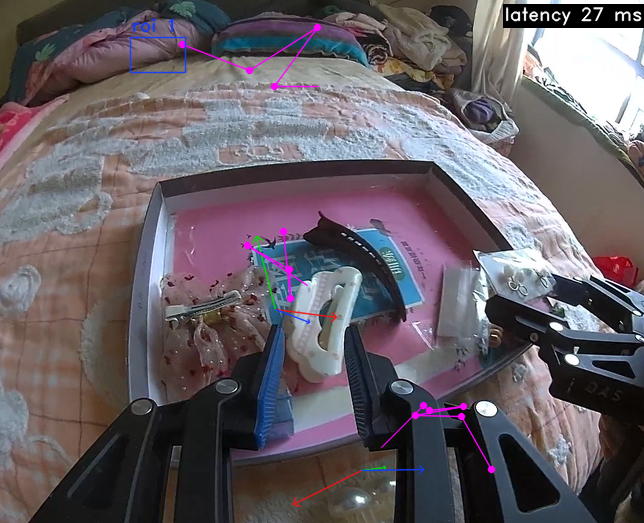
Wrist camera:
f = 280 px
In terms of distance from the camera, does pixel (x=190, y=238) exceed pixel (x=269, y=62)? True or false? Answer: false
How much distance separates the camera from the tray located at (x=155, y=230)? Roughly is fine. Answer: Seen from the camera, the tray located at (x=155, y=230) lies at a depth of 20 centimetres.
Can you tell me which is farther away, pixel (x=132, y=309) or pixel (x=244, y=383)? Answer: Of the two, pixel (x=132, y=309) and pixel (x=244, y=383), the farther is pixel (x=132, y=309).
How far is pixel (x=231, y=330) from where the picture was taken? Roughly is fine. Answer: The estimated depth of pixel (x=231, y=330) from the camera is 15 centimetres.
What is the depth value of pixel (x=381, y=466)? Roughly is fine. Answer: Pixel (x=381, y=466) is at a depth of 14 centimetres.
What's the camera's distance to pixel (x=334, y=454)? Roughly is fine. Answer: The depth of pixel (x=334, y=454) is 14 centimetres.
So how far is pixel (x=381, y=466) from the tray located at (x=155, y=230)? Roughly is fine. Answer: In the real scene, pixel (x=381, y=466) and the tray located at (x=155, y=230) are separated by 24 centimetres, point to point.
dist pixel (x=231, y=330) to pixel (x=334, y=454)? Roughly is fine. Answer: The distance from pixel (x=231, y=330) to pixel (x=334, y=454) is 10 centimetres.
